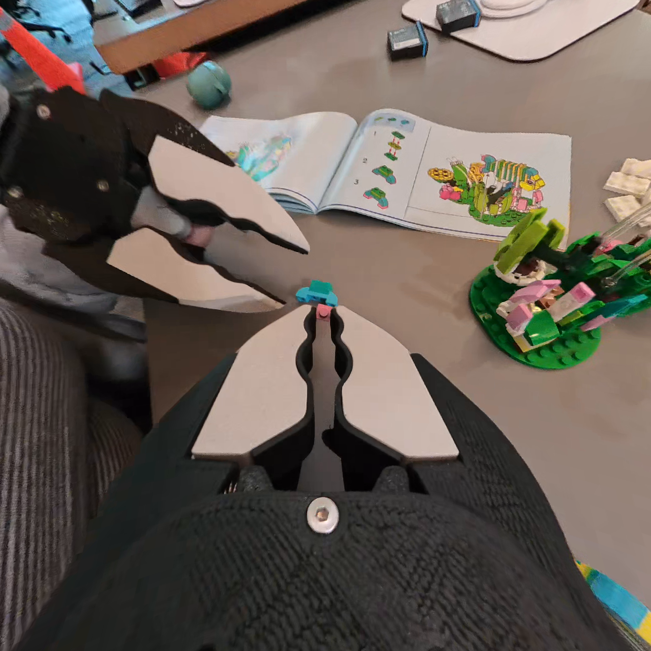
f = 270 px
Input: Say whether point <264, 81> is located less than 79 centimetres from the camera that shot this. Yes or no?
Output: yes
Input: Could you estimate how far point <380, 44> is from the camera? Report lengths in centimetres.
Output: 35.0 centimetres
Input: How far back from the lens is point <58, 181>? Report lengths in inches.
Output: 5.3 inches
